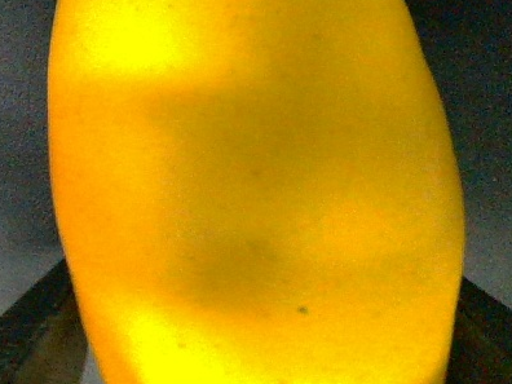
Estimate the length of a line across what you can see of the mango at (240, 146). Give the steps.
Physical span: about 5.5 cm
Opposite edges: (49, 146), (453, 146)
Span in pixels = 453 - 49 = 404 px
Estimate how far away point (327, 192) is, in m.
0.061
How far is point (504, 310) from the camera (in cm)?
7.7
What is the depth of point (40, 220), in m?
0.107
